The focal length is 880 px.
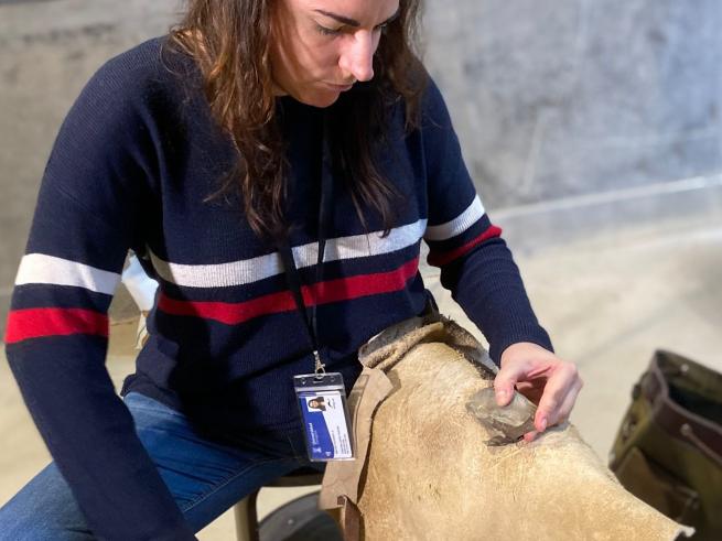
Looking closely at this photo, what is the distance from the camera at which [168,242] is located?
41.1 inches

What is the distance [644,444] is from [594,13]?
1.80 m

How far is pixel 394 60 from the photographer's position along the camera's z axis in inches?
43.3

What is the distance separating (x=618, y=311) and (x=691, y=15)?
1107 mm

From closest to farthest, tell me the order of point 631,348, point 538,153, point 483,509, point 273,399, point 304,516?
point 483,509
point 273,399
point 304,516
point 631,348
point 538,153

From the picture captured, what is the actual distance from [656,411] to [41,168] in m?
2.03

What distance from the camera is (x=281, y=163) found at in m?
1.05

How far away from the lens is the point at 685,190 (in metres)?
3.31

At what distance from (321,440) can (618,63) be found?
2.38 metres

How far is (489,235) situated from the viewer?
1276 mm

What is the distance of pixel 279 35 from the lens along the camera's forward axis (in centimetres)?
97

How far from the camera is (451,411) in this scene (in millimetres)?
984

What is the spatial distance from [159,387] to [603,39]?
7.71ft

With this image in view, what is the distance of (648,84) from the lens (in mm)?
3107

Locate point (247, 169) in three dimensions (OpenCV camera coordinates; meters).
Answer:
(-0.13, -0.12, 1.01)

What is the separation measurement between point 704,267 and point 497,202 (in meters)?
0.75

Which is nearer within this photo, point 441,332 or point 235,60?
point 235,60

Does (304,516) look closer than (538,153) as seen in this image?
Yes

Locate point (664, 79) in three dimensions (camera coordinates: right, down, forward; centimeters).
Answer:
(108, -68, 311)

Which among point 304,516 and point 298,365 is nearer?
point 298,365

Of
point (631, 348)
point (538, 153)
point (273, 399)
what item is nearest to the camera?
point (273, 399)

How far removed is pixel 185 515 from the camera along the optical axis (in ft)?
3.70

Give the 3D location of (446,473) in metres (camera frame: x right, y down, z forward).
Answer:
(0.09, 0.22, 0.95)
